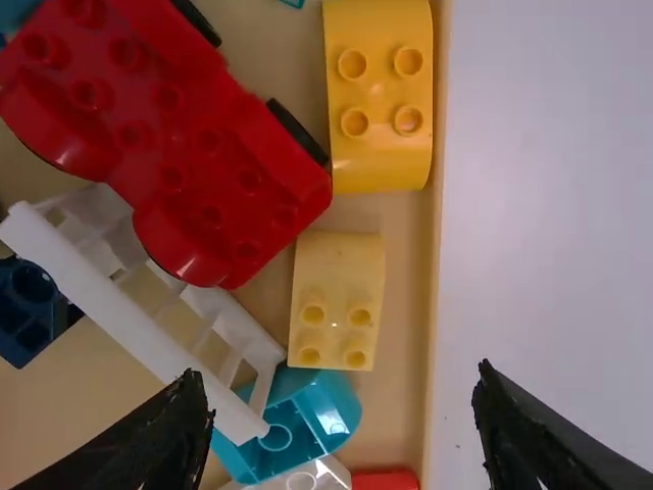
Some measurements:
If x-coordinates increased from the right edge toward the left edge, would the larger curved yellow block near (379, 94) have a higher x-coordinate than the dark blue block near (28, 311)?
no

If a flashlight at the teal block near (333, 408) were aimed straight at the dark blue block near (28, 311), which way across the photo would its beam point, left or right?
left

